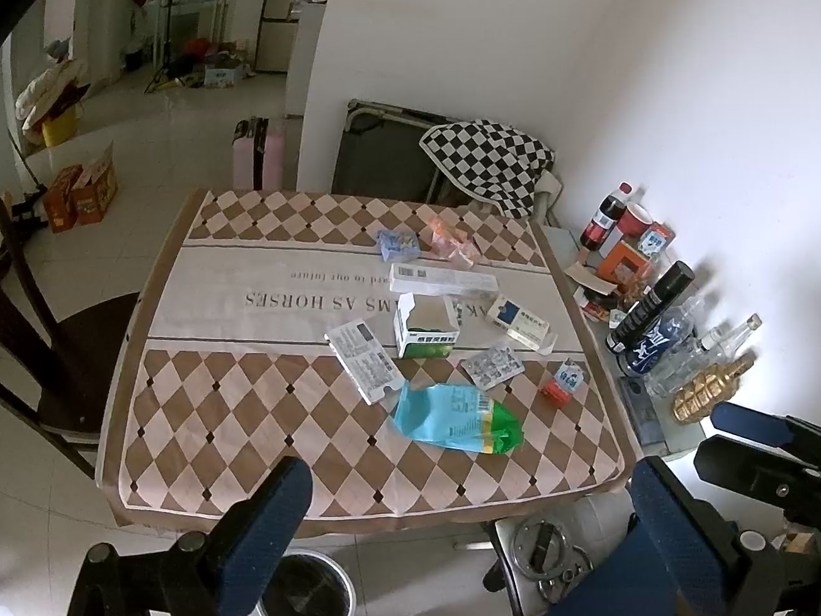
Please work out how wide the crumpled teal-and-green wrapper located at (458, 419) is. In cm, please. 9.5 cm
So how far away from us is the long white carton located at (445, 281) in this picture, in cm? 70.7 cm
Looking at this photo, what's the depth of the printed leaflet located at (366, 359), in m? 0.576 m
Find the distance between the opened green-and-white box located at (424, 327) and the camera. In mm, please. 555 mm
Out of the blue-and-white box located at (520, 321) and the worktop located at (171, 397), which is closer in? The worktop
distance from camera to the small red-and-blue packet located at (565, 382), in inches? 25.4 in
